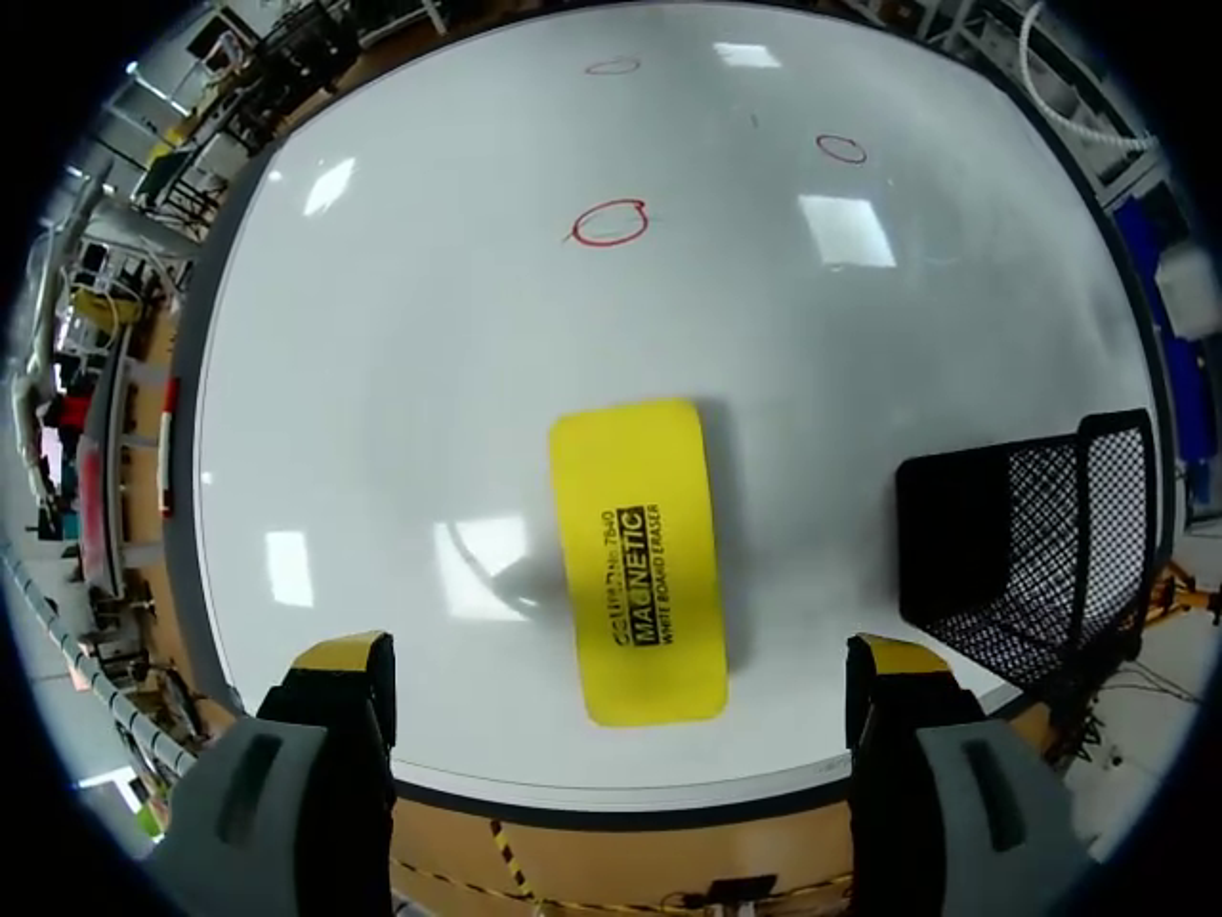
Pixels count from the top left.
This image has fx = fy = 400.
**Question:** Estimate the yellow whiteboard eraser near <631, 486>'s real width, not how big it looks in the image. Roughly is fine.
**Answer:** I'd put it at 2 inches.

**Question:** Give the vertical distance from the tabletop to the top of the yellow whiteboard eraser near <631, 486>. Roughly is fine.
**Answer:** It reaches 1 inch.

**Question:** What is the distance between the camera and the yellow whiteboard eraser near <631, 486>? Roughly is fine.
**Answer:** 5 inches from the camera.

